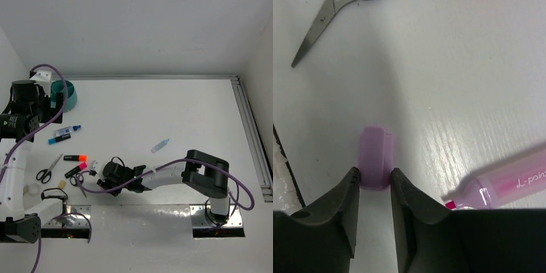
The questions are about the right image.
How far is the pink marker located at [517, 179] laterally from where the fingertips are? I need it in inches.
3.6 in right
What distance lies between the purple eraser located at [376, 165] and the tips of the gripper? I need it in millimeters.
9 mm
